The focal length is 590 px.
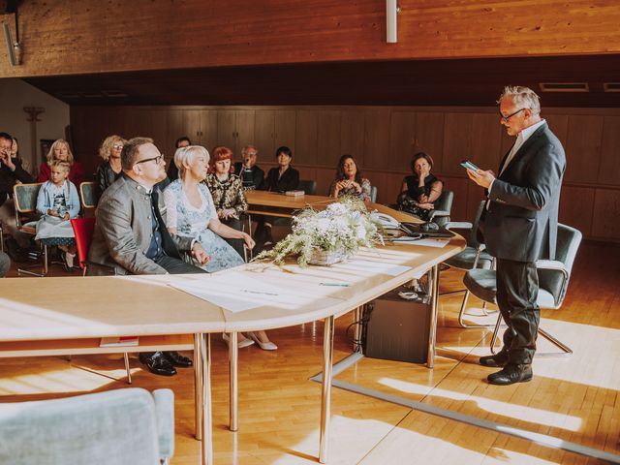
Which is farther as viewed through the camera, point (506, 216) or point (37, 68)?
point (37, 68)

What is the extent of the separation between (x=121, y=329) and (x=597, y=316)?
4757 mm

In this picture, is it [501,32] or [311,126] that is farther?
[311,126]

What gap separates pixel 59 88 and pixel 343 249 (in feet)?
42.9

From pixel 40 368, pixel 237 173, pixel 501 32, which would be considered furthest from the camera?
pixel 237 173

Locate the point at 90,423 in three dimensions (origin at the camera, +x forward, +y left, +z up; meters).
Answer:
(1.41, 0.53, -0.46)

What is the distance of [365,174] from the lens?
1162 cm

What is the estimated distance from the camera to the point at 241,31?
7.96 meters

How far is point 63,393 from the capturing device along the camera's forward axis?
3629mm

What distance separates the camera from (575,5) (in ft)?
19.0

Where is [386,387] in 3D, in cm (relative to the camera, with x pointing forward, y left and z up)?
(383, -50, -101)

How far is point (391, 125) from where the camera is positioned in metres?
11.2

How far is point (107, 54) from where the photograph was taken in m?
9.57

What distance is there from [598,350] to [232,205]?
3.60 meters

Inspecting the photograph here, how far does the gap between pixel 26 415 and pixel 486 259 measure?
4.45 metres

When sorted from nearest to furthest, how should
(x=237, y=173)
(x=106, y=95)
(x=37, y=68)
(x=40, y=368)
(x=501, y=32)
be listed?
1. (x=40, y=368)
2. (x=501, y=32)
3. (x=237, y=173)
4. (x=37, y=68)
5. (x=106, y=95)

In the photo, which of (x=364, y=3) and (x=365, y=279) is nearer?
(x=365, y=279)

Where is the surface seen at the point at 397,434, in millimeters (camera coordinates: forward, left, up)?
(3221, -481, -1107)

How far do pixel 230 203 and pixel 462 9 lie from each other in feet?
10.6

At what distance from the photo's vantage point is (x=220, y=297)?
274 centimetres

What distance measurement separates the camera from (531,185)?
3.60 metres

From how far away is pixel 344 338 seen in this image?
4758mm

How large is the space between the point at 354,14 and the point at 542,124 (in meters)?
3.87
